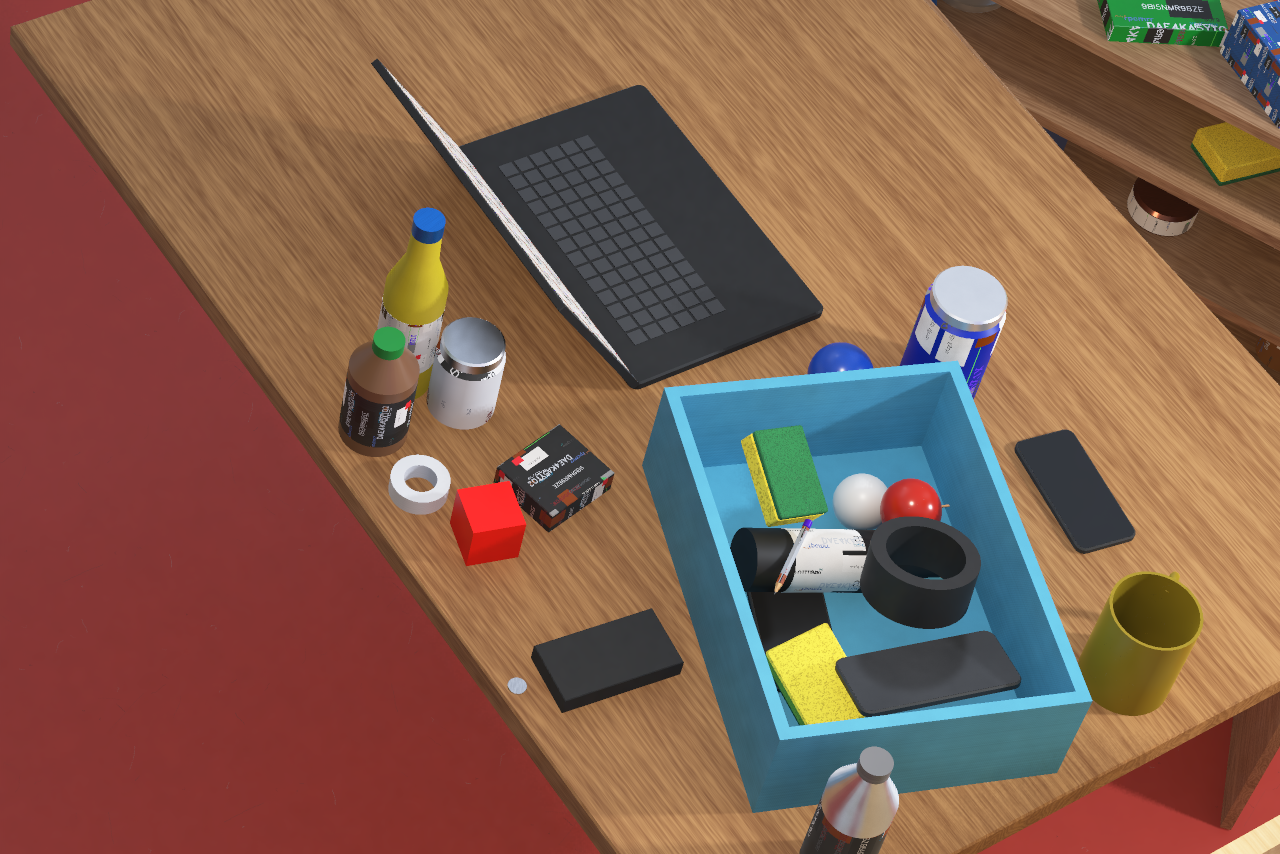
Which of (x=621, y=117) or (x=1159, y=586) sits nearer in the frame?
(x=1159, y=586)

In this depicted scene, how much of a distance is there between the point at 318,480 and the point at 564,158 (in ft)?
2.780

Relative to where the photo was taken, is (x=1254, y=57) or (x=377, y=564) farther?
(x=377, y=564)

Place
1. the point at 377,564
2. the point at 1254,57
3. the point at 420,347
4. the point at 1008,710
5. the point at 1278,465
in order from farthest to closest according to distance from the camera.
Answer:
the point at 377,564
the point at 1254,57
the point at 1278,465
the point at 420,347
the point at 1008,710

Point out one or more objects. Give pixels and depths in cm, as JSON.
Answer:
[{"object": "bottle", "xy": [379, 395], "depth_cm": 314.2}]

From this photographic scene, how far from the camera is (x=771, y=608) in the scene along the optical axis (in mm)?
3170

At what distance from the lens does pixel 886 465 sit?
331.5 centimetres

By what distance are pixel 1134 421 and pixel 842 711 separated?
1.779 ft

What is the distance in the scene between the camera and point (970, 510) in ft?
10.605

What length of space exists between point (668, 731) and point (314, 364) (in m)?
0.522

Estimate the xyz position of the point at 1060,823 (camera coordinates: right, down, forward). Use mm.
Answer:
(509, 480, 4063)

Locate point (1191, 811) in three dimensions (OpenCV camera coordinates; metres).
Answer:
(0.675, 0.470, 4.108)

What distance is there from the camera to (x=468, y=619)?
3114 millimetres

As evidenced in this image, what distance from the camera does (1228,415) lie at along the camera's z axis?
11.291 ft

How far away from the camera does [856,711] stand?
3.063 meters

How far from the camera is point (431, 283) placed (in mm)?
3146

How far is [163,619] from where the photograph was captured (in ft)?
13.186

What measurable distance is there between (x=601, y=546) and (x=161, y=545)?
3.432 feet
